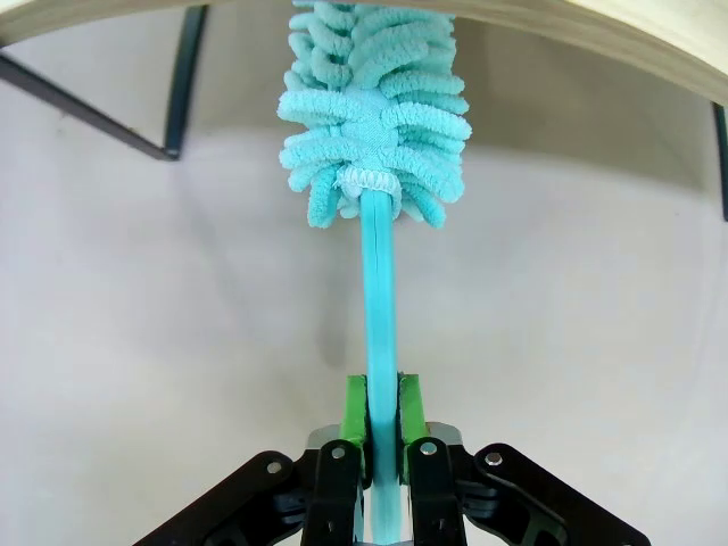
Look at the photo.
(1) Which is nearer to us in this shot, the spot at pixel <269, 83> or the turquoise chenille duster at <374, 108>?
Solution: turquoise chenille duster at <374, 108>
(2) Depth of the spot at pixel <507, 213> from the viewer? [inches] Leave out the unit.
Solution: 8.7
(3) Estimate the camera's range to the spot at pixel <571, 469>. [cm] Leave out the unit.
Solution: 24.1
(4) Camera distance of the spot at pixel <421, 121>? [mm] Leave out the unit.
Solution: 128
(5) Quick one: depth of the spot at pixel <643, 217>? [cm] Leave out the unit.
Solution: 23.3
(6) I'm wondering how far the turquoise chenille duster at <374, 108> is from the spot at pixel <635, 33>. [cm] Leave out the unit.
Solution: 8.7
